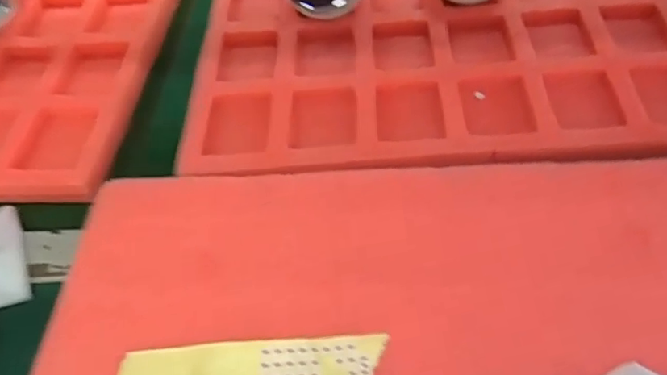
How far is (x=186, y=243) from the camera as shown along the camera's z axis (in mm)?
362

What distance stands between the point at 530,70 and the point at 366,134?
14.8cm

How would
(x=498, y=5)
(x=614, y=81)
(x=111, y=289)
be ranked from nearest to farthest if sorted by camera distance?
(x=111, y=289) < (x=614, y=81) < (x=498, y=5)

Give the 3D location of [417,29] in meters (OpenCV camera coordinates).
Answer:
(0.077, -0.145, 0.463)

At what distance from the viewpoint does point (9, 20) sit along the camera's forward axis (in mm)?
533

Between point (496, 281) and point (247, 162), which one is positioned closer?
point (496, 281)

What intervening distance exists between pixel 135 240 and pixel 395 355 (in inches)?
7.30

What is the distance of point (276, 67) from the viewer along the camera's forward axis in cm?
45.9

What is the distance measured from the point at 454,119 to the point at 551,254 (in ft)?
0.423

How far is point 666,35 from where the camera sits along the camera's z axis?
423 millimetres

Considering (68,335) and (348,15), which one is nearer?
(68,335)

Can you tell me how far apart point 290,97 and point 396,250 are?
163 millimetres

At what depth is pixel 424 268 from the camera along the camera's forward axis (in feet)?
1.117

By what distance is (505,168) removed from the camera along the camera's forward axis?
0.370 metres

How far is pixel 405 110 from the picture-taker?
0.414 metres

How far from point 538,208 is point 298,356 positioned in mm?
183

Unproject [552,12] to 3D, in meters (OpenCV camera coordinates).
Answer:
(0.201, -0.160, 0.452)

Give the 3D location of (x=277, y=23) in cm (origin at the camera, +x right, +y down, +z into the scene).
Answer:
(-5.2, -15.6, 49.2)

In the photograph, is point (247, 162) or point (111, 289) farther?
point (247, 162)

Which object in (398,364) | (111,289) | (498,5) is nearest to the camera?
(398,364)

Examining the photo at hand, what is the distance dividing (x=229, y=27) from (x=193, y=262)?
244 mm

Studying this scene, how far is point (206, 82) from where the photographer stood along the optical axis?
0.453 m

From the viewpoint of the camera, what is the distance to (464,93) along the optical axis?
41.7cm
